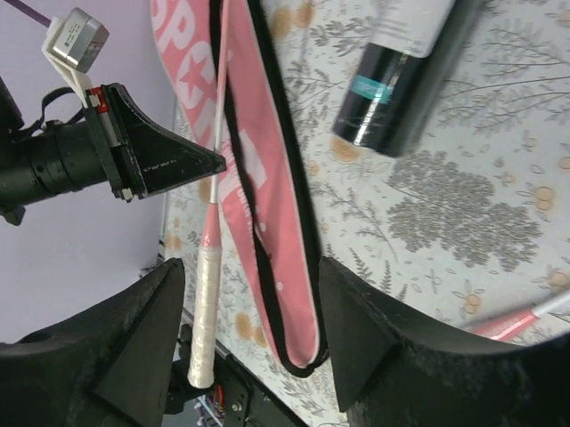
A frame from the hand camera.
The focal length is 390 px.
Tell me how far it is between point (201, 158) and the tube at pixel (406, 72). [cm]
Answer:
18.7 centimeters.
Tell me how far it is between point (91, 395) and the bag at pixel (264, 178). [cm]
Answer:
42.4 centimeters.
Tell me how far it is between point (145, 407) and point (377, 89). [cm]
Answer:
27.3 centimeters.
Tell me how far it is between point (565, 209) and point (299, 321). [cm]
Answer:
26.8 centimeters.
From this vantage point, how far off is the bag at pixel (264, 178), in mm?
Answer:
480 millimeters.
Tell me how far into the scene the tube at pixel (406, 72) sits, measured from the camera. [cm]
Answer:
29.2 centimeters.
